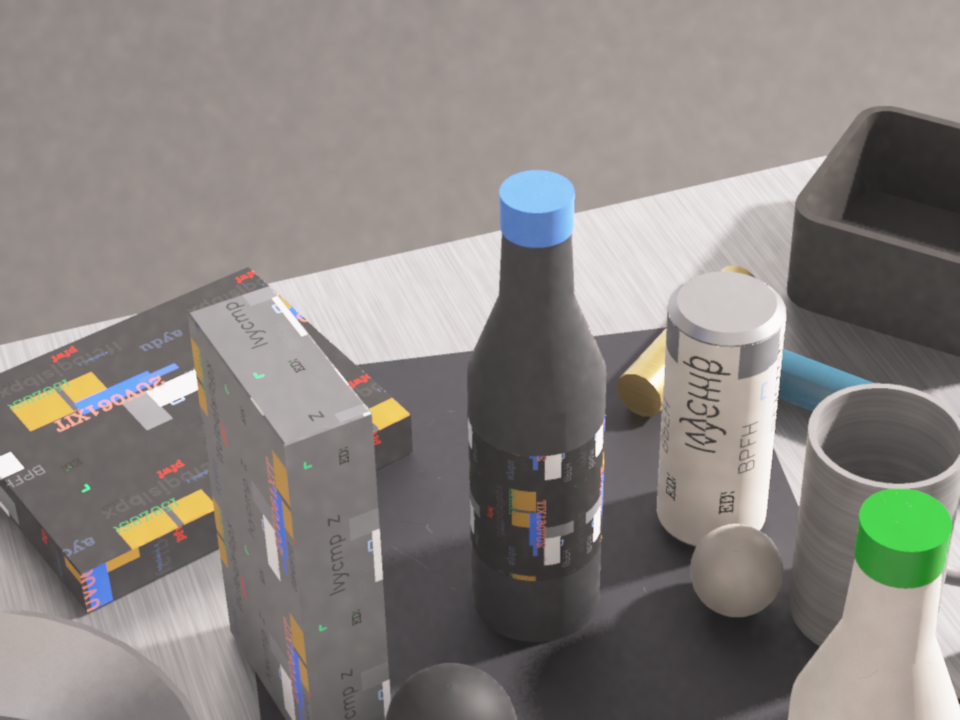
- less depth (the point at (106, 17) vs the bottle seen at (536, 427)): The bottle seen at (536, 427)
- less depth (the box seen at (293, 509) vs the ball seen at (736, 570)): The box
- less depth (the point at (410, 84) vs the can seen at (718, 403)): The can seen at (718, 403)
